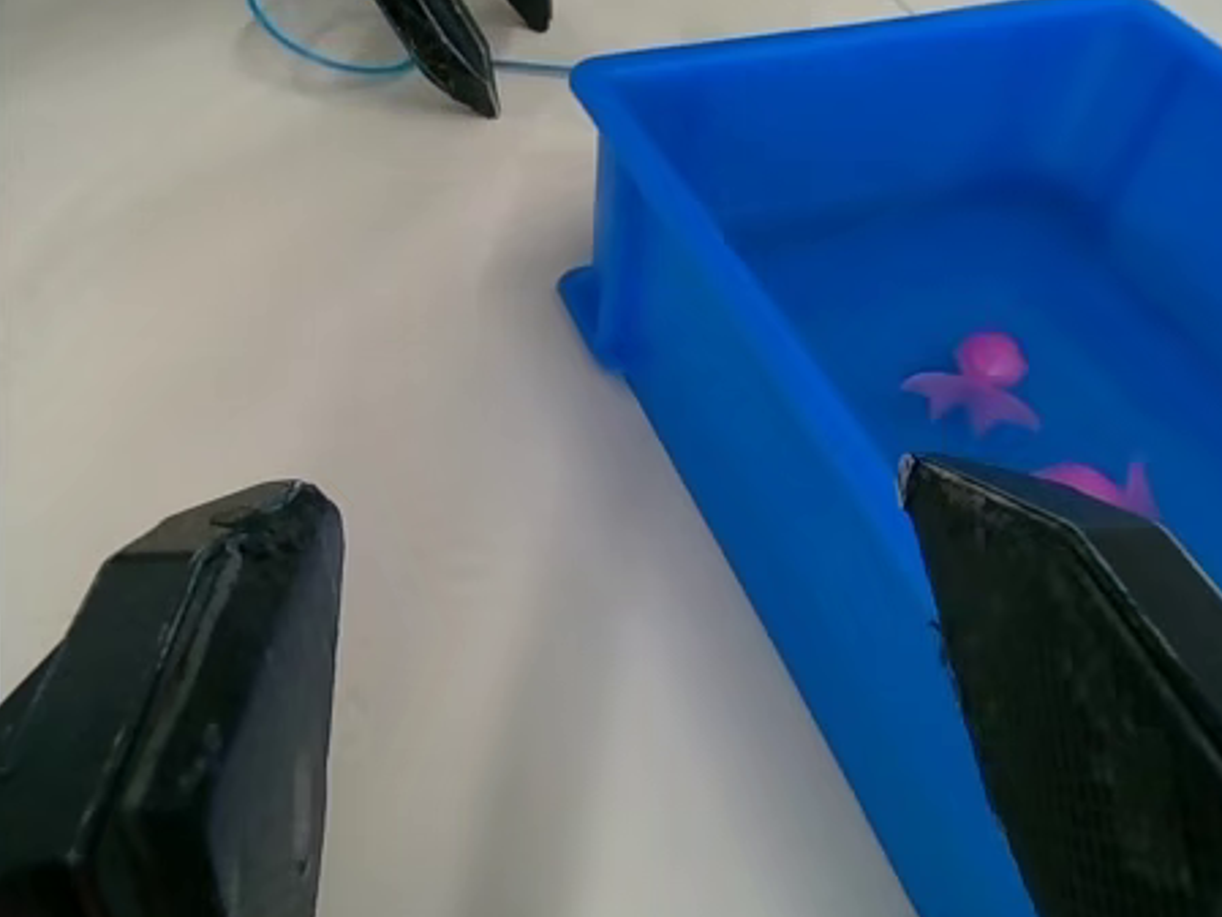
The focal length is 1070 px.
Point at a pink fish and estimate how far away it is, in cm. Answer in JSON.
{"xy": [989, 357], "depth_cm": 29.6}
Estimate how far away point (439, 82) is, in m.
0.378
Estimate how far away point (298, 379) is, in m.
0.301
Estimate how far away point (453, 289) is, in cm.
32.7
